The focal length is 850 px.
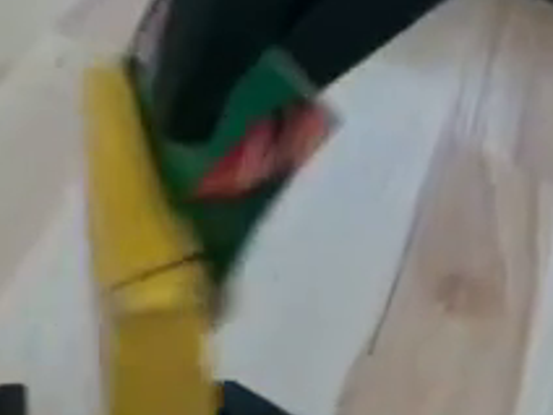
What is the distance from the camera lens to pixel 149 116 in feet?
0.330

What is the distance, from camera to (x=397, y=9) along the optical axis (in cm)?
9.7

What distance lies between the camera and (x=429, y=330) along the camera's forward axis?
252 millimetres

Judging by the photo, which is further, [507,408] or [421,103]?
[421,103]

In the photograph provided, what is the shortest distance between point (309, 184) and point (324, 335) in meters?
0.056

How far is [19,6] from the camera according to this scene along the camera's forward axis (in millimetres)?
289

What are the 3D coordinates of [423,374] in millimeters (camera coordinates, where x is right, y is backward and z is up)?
(38, -241, -45)

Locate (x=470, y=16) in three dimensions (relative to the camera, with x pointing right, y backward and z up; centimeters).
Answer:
(7.2, -36.8, 7.3)

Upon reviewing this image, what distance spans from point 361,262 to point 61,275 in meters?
0.089

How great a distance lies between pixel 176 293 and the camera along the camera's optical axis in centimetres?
9.1

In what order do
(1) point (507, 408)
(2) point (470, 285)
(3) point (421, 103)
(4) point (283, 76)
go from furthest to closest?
(3) point (421, 103) > (2) point (470, 285) > (1) point (507, 408) > (4) point (283, 76)

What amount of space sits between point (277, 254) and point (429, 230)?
52mm

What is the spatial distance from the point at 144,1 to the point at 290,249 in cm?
11.6

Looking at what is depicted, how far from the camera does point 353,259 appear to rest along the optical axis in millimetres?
260

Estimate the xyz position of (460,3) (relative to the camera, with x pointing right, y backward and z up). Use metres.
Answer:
(0.068, -0.372, 0.079)

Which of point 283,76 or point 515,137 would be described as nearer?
point 283,76

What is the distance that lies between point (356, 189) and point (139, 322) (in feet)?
0.641

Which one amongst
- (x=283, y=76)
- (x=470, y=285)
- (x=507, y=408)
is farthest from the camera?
(x=470, y=285)

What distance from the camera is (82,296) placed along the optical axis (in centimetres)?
21.9

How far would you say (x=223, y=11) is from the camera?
3.60 inches

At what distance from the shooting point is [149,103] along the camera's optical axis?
0.330ft

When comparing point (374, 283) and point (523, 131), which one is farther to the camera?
point (523, 131)
